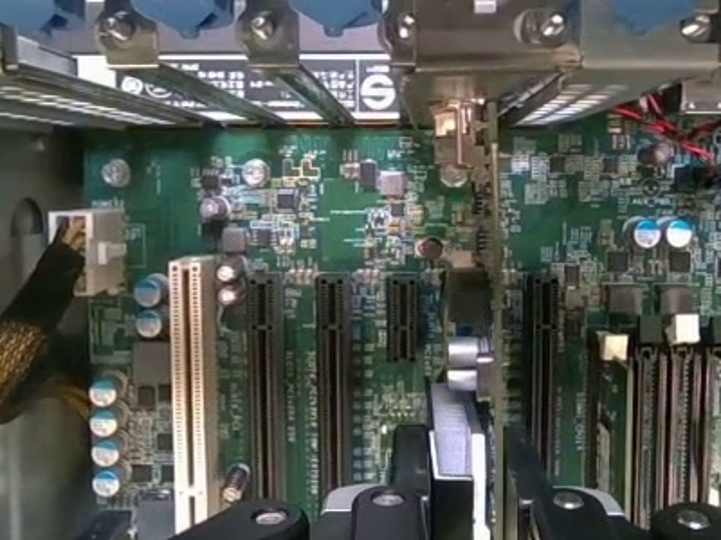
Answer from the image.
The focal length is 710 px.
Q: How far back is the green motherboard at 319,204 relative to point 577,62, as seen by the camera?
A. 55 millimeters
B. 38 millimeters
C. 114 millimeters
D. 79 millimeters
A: C.
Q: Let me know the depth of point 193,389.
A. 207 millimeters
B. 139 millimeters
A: A.
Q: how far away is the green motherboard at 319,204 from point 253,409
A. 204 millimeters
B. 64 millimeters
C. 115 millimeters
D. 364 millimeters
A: B.
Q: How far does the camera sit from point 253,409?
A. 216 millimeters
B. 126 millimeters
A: A.
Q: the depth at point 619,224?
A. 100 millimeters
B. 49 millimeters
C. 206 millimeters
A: C.
